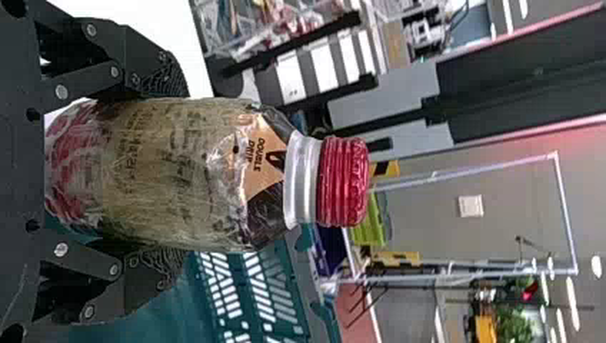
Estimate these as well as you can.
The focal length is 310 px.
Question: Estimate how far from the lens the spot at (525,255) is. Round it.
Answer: About 1.8 m

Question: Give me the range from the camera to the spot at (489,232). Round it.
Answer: About 1.8 m

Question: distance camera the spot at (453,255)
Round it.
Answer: About 2.0 m

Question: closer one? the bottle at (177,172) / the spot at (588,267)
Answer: The bottle at (177,172)

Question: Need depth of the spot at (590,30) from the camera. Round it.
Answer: About 1.0 m

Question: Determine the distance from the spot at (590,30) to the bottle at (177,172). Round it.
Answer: About 1.4 m

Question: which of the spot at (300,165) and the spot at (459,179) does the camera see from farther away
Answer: The spot at (459,179)

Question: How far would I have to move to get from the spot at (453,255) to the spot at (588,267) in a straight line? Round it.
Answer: About 2.8 m

